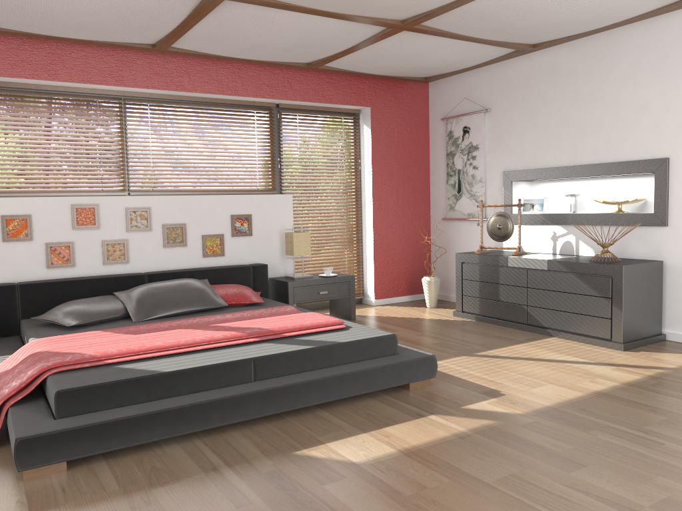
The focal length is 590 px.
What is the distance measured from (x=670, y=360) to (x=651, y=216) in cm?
119

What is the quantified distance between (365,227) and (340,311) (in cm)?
113

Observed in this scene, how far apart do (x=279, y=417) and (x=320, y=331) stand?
2.36 ft

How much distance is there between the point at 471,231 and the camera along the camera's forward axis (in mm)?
6162

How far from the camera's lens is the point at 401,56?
16.5ft

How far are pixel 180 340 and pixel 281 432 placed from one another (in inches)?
32.0

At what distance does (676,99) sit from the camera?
431 cm

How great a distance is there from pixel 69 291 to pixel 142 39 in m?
2.00

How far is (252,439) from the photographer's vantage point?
108 inches

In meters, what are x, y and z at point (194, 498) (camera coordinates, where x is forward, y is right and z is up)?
(2.20, -0.54, -0.90)

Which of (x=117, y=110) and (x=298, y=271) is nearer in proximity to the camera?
(x=117, y=110)

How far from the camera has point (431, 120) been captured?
6.59 metres

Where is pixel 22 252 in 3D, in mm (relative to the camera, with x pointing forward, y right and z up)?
(4465, -2409, 23)

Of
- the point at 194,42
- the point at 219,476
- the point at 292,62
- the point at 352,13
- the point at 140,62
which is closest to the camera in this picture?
the point at 219,476

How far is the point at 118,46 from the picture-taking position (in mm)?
4607

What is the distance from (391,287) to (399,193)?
102cm

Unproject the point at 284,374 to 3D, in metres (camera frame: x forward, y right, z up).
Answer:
(3.11, -0.30, -0.63)

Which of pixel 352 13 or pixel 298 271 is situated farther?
pixel 298 271

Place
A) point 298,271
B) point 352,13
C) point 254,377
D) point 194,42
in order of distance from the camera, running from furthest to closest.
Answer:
point 298,271, point 194,42, point 352,13, point 254,377

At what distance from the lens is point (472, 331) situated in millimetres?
4960

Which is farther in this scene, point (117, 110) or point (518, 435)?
point (117, 110)

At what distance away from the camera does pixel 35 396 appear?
2.87m

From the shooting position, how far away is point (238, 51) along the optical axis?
4.76 meters
